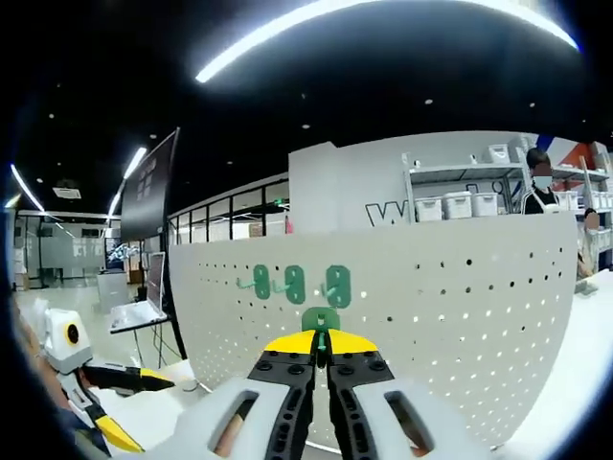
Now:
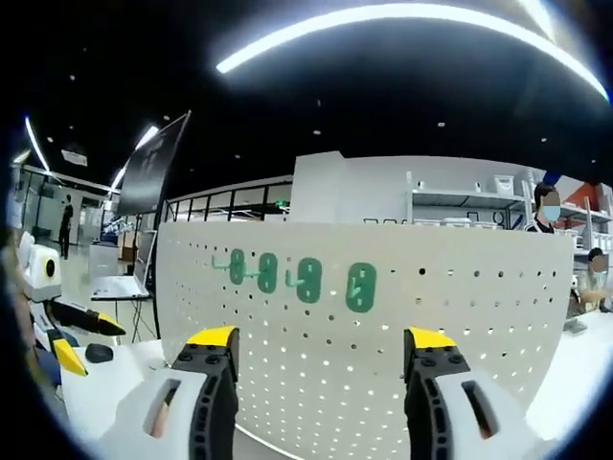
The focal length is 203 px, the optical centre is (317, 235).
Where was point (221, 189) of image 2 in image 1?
[219, 197]
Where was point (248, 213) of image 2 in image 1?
[248, 216]
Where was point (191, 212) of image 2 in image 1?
[191, 224]
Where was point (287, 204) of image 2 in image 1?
[287, 201]
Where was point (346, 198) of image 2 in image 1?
[344, 188]
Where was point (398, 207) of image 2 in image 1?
[398, 188]
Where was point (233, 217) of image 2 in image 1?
[234, 222]
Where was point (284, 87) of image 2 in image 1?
[267, 87]
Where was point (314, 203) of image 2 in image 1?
[314, 197]
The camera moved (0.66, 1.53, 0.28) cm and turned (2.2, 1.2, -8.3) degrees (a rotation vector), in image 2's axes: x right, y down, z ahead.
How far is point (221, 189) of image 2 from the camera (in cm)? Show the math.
Match in image 1: (219, 197)
Lens distortion: too large to triangulate
Estimated depth ≈ 449.9 cm
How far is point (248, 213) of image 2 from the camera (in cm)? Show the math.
Match in image 1: (248, 216)
Lens distortion: small
Without the rotation = (248, 216) rotated by (-2.2, -1.2, 8.3) degrees = (246, 214)
Shift in x = 246 − 248 = -2 px, too small to triangulate
Estimated depth ≈ 416.3 cm
